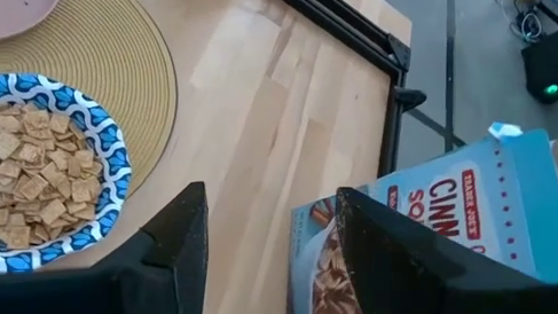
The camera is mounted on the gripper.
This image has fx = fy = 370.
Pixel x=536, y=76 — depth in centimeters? 354
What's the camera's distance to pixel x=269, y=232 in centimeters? 49
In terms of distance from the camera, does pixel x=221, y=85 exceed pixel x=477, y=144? yes
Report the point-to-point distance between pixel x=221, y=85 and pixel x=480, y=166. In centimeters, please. 34
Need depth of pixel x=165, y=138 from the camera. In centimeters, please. 45
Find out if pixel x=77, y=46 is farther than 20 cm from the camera yes
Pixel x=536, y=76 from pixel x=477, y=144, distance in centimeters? 393
